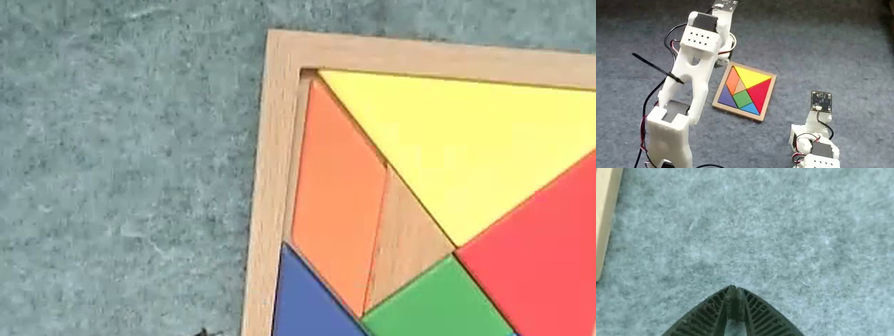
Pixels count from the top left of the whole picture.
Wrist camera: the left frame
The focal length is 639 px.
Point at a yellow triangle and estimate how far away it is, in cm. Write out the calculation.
Pixel: (481, 147)
Edge pixels: (475, 235), (487, 84)
Apparent size = √((487 − 475)² + (235 − 84)²) = 151 px
Physical size ≈ 4.4 cm
Distance = focal length × physical size / apparent size = 639 × 4.4 / 151 = 18.6 cm
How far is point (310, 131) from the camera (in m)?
0.185
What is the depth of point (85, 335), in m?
0.217
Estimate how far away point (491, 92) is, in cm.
18.0
